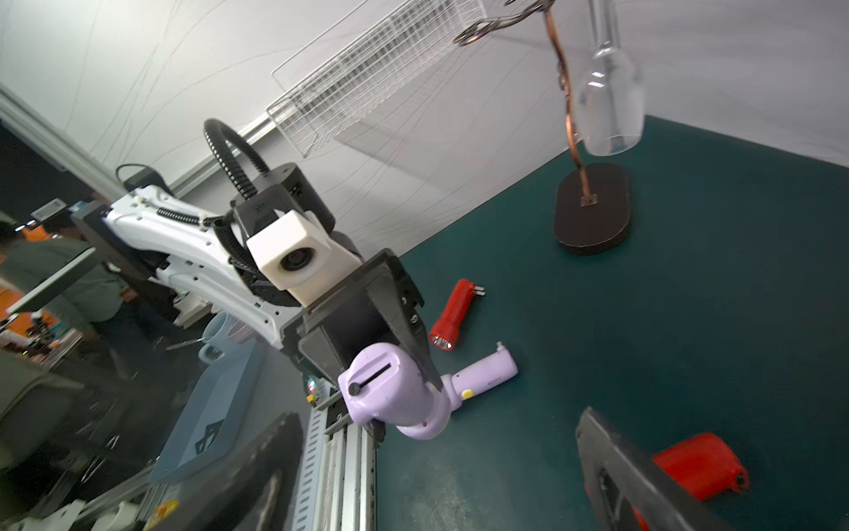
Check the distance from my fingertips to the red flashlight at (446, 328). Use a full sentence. From the end effector fingertips to the red flashlight at (446, 328) it is 405 millimeters.
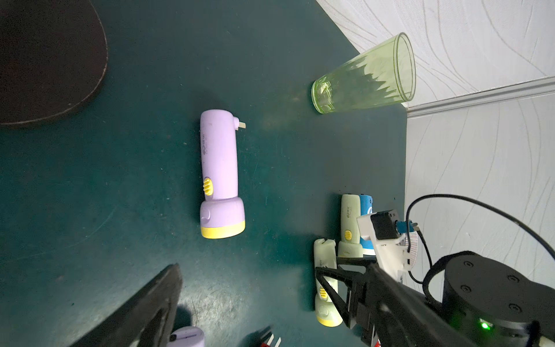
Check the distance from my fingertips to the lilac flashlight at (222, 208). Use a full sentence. From the end effector fingertips to the lilac flashlight at (222, 208) it is 109 millimeters.
